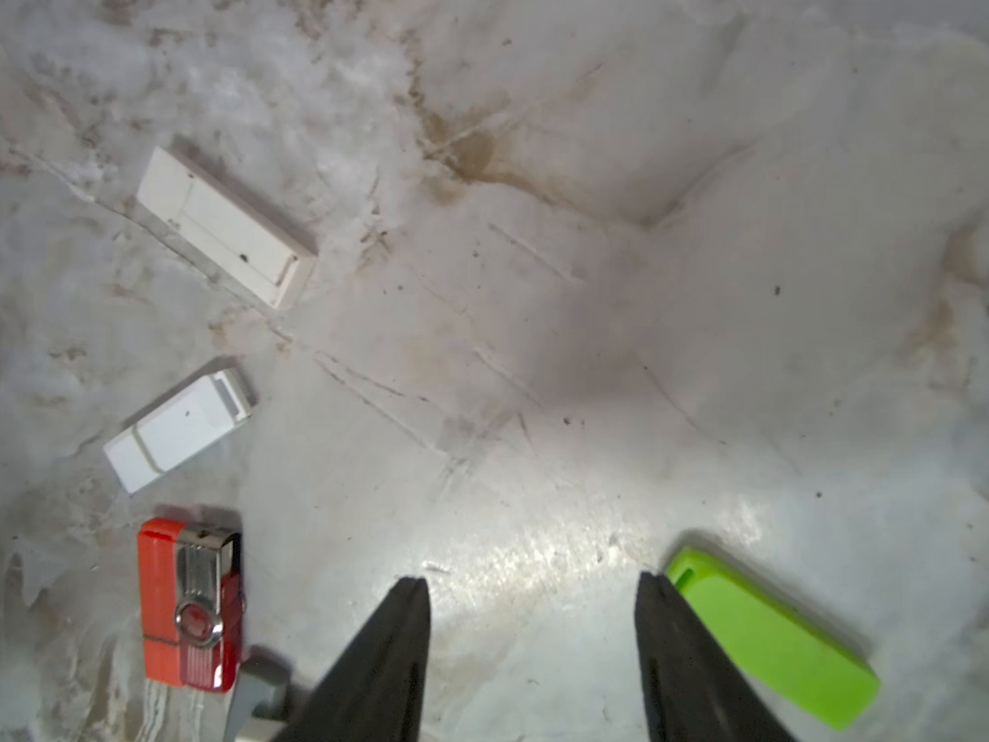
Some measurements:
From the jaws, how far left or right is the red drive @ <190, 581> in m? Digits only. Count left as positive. 0.116
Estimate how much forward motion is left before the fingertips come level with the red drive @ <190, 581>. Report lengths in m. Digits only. 0.039
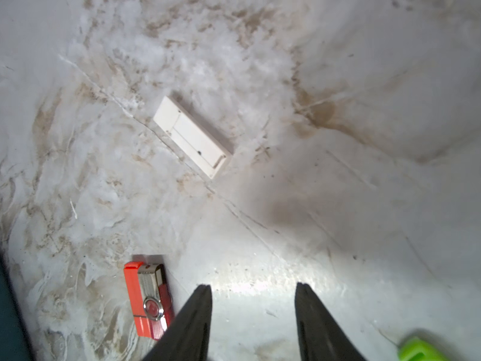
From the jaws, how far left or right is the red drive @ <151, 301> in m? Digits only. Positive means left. 0.077
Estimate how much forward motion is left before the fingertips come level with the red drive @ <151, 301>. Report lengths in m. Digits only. 0.032
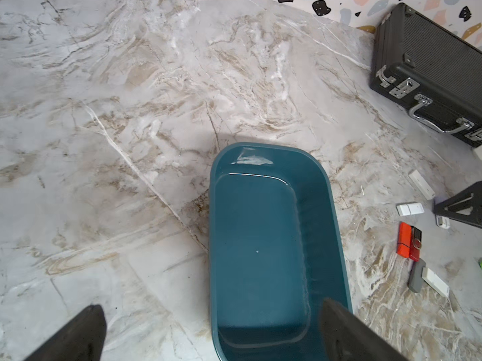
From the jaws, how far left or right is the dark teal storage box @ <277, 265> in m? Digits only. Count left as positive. -0.089
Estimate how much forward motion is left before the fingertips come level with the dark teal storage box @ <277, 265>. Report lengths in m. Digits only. 0.169
